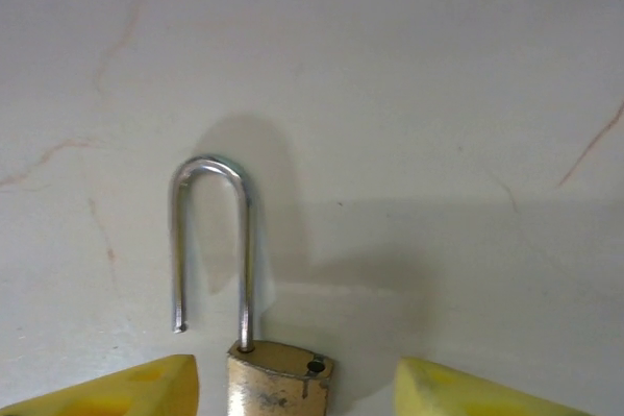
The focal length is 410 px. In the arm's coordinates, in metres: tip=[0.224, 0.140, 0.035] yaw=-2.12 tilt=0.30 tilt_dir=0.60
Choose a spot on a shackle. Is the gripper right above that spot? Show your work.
Shackle: at (206, 164)
Spot straight below the gripper: (318, 326)
Offset right in the picture ≈ -0.030 m
Offset up in the picture ≈ 0.044 m
Picture right, in the arm's axes = (cos(yaw), sin(yaw)) = (cos(-2.12), sin(-2.12)) = (-0.522, -0.853)
Picture up, in the arm's axes = (-sin(yaw), cos(yaw)) = (0.853, -0.522)
Move = offset right · picture right + offset up · picture up = -0.030 · (-0.522, -0.853) + 0.044 · (0.853, -0.522) = (0.053, 0.003) m
New position = tip + move = (0.224, 0.140) + (0.053, 0.003) = (0.277, 0.143) m
Distance to move = √(0.053² + 0.003²) = 0.053 m
Lined up (within 0.02 m)? 0.053 ≥ 0.02, so no
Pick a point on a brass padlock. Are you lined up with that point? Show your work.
Brass padlock: at (278, 381)
Spot straight below the gripper: (318, 326)
Offset right in the picture ≈ -0.008 m
Offset up in the picture ≈ -0.012 m
Picture right, in the arm's axes = (cos(yaw), sin(yaw)) = (cos(-2.12), sin(-2.12)) = (-0.522, -0.853)
Picture up, in the arm's axes = (-sin(yaw), cos(yaw)) = (0.853, -0.522)
Move = offset right · picture right + offset up · picture up = -0.008 · (-0.522, -0.853) + (-0.012) · (0.853, -0.522) = (-0.006, 0.013) m
New position = tip + move = (0.224, 0.140) + (-0.006, 0.013) = (0.218, 0.153) m
Distance to move = √((-0.006)² + 0.013²) = 0.014 m
Lined up (within 0.02 m)? 0.014 < 0.02, so yes
